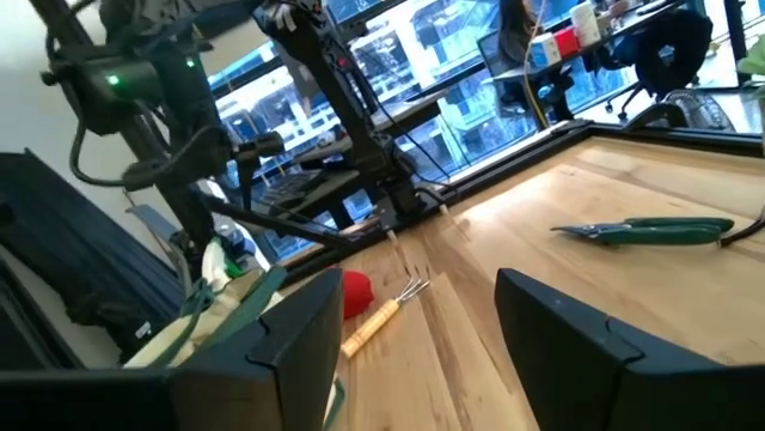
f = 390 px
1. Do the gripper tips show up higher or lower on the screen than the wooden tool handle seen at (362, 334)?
Higher.
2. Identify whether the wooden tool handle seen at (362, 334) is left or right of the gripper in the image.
Left.
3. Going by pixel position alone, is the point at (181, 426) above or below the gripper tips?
Below.
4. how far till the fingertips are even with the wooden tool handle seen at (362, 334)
10.9 inches.
